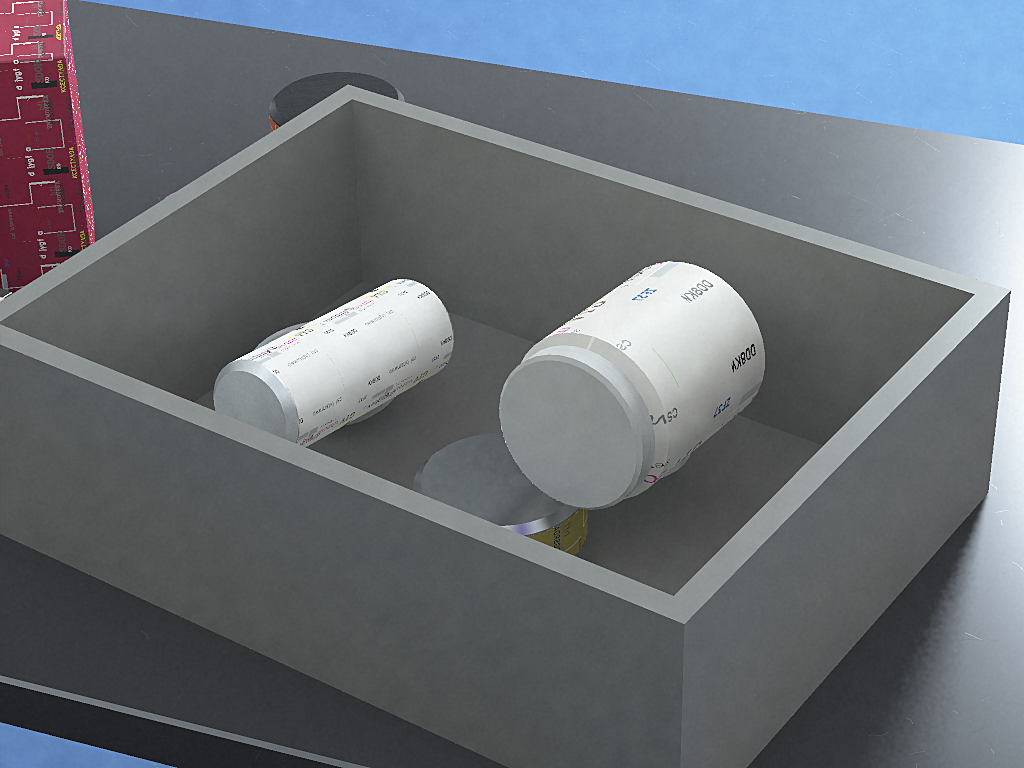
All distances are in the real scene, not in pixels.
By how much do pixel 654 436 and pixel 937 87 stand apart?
6.525ft

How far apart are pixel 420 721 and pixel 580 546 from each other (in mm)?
140

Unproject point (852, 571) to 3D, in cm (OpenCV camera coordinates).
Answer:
(15.4, 8.5, 111.2)

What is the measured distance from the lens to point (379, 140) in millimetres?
1354

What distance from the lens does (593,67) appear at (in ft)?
10.114

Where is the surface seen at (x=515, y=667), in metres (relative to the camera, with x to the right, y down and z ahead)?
(0.001, 0.120, 1.044)

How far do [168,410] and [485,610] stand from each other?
0.177 m

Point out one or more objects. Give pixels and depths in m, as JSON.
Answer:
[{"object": "jar", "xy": [632, 385], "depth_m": 1.119}]

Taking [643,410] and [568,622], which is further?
[643,410]

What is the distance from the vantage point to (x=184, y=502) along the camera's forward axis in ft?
3.690

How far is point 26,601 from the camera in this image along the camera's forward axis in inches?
46.51

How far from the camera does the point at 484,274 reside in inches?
53.41

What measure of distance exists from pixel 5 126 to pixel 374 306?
0.254m

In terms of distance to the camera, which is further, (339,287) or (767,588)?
(339,287)

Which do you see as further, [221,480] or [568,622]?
[221,480]

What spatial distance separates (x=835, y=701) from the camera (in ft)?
3.647

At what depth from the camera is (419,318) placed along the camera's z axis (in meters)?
1.243

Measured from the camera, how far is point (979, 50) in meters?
3.104
